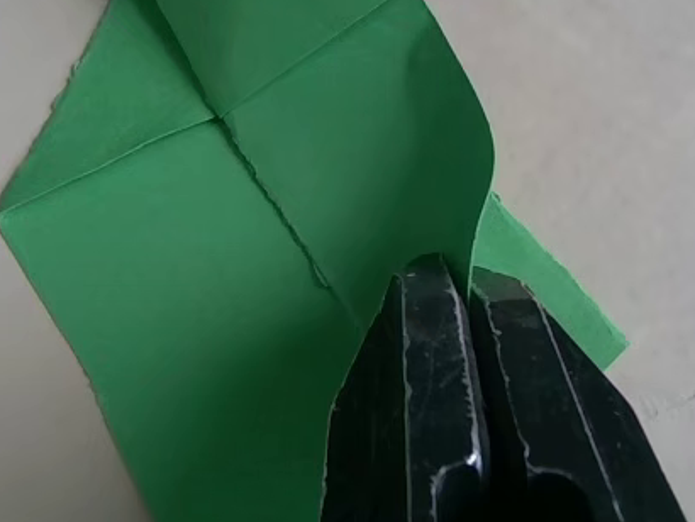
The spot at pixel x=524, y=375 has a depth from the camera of 6.7 centimetres.
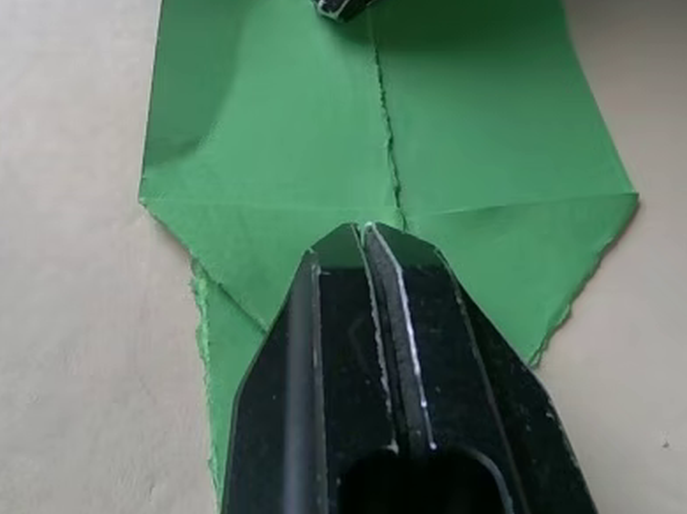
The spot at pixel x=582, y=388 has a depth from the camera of 10.2 centimetres.
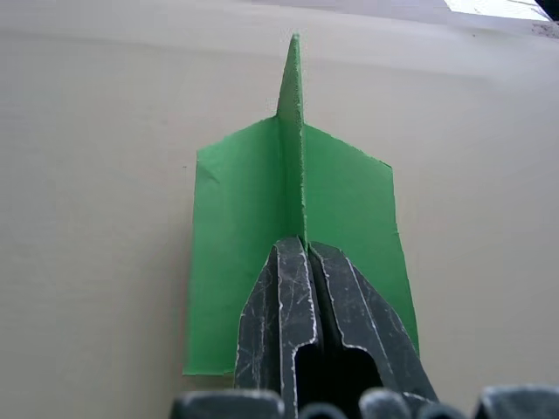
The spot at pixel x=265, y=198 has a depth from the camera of 12.2 centimetres.
